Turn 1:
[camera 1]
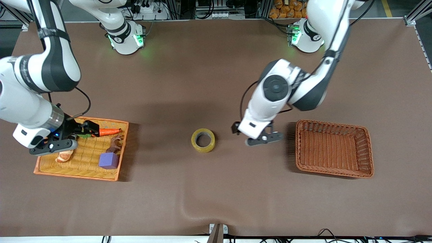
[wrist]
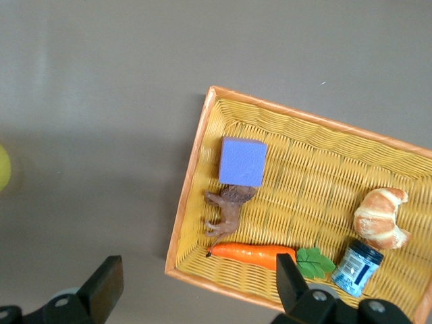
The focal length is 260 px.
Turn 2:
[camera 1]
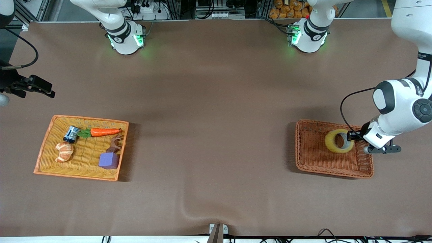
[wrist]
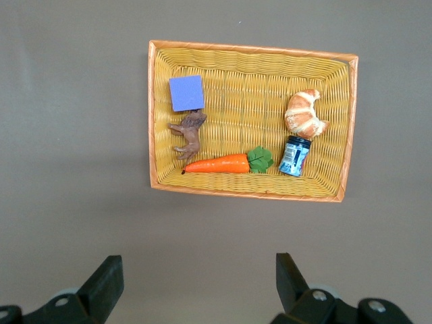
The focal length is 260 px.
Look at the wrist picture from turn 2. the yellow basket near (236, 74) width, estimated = 15.5 inches
